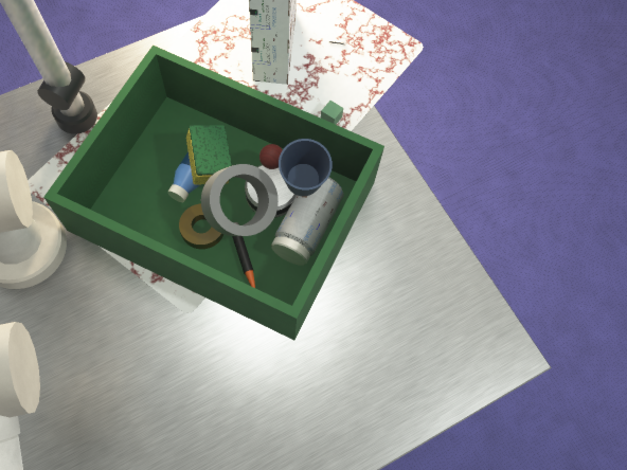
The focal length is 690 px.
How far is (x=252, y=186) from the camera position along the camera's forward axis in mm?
1093

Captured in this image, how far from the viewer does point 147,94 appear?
44.03 inches

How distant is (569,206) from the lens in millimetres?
1947

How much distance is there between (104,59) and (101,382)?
57.1 centimetres

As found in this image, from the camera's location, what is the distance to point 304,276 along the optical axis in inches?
42.35

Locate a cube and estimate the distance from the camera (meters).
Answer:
(332, 112), 1.166 meters

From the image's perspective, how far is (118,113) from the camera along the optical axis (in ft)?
3.449

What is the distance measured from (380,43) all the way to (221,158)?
40.3 centimetres

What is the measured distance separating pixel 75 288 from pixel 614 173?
1575 millimetres

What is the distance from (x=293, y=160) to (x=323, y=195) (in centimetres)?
7.1

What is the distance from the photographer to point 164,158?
3.755 ft

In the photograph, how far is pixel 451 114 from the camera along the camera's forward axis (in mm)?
2047

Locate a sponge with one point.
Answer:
(208,151)

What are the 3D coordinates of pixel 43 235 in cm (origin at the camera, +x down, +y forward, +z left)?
(0.1, 104.8, 40.9)

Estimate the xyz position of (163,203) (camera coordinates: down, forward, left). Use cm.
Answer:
(-5.0, 111.2, 24.2)

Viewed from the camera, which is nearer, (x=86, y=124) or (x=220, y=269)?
(x=220, y=269)

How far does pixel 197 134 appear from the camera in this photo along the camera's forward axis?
3.497 feet

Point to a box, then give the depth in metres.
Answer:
(272,24), 1.076 metres
